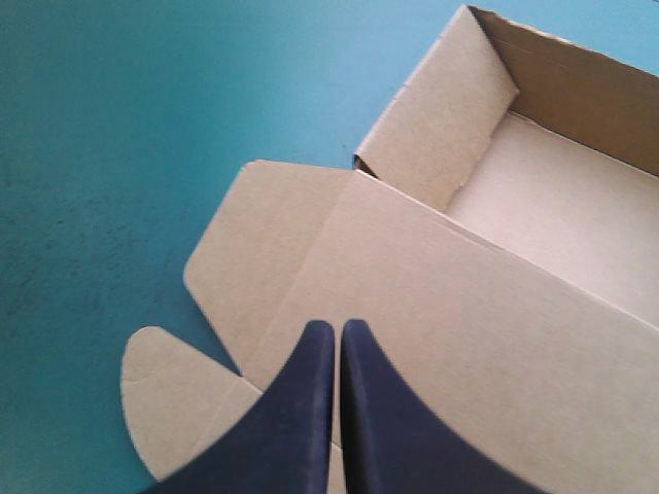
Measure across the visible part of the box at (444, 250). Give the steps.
Actual span ≈ 39.0 cm
Edges: (196, 250), (650, 250)
Span in the image = 650 - 196 = 454 px
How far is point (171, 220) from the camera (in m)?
0.481
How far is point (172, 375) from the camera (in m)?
0.395
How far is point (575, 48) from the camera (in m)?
0.410
